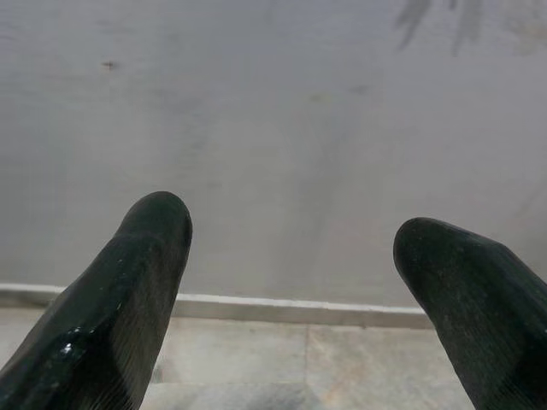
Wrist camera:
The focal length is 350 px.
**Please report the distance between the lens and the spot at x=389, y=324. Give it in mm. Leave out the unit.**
999

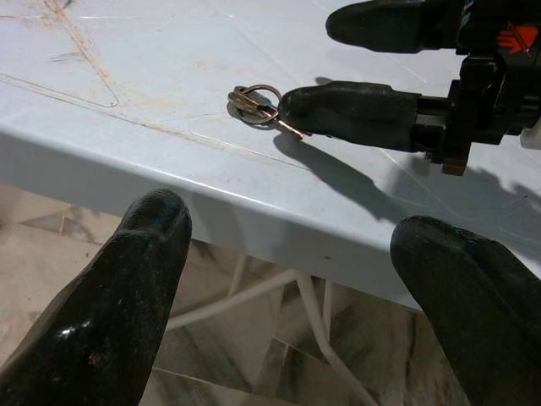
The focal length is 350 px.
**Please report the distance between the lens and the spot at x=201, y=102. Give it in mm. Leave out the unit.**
189

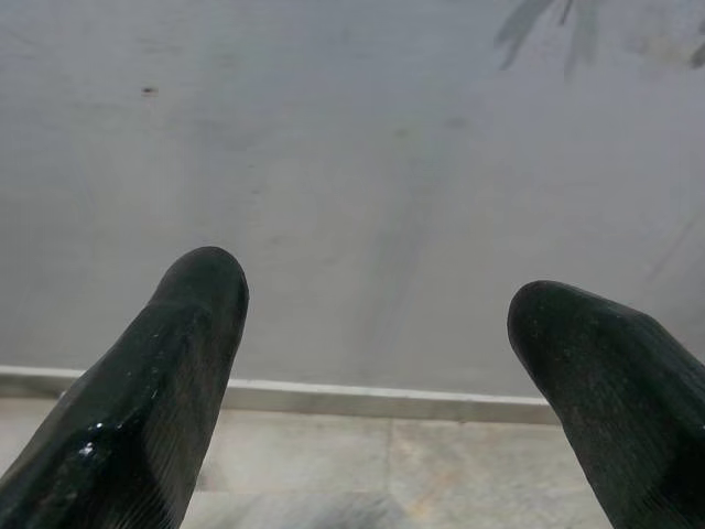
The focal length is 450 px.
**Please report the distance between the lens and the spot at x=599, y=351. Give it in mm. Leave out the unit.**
74

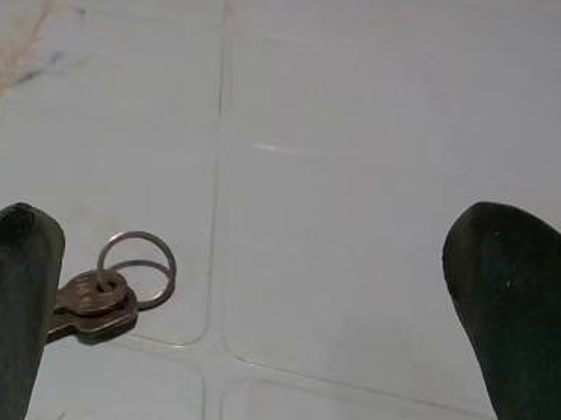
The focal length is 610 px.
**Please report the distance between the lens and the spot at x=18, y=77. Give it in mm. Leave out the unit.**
282

